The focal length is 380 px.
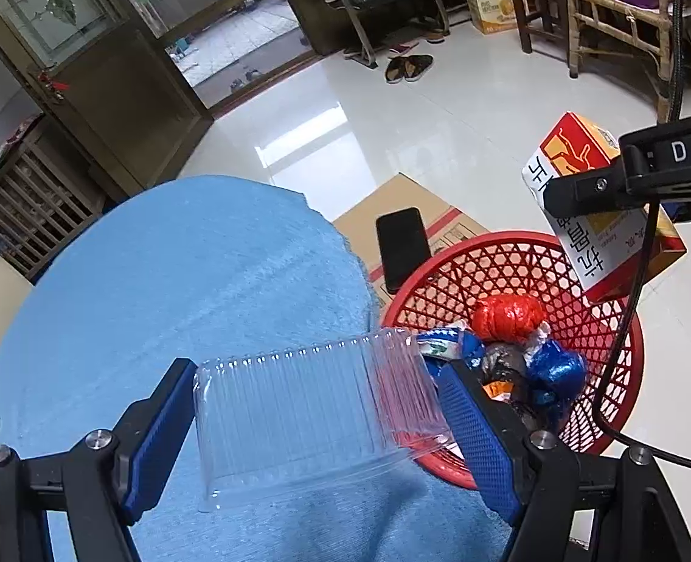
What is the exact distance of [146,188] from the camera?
1811mm

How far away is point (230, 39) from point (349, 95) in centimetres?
126.7

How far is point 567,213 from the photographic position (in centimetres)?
14.7

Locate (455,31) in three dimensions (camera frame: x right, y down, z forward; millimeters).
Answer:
(721, -1538, 1890)

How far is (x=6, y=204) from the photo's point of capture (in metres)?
1.46

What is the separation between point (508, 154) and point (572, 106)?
0.43m

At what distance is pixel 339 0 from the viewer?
5.571 feet

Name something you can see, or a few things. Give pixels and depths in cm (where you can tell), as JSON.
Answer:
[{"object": "carton", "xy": [587, 242], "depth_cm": 14.5}, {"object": "cardboard box", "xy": [396, 195], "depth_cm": 61.6}, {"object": "red mesh basket", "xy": [615, 335]}, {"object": "clear plastic clamshell box", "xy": [311, 421]}, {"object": "black phone", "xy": [402, 247], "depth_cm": 54.4}]

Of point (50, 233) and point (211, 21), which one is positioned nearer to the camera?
point (50, 233)

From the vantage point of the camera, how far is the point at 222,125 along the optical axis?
2222 mm

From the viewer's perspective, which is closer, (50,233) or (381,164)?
(381,164)

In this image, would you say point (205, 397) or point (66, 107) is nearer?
point (205, 397)

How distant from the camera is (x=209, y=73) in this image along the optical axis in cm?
239.2

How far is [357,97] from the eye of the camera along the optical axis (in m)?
1.76

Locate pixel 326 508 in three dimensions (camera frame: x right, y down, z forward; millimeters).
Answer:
(-10, 154, 221)

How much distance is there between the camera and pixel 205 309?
37.5 centimetres

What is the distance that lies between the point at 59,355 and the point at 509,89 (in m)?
1.76

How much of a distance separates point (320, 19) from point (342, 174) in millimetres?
1469
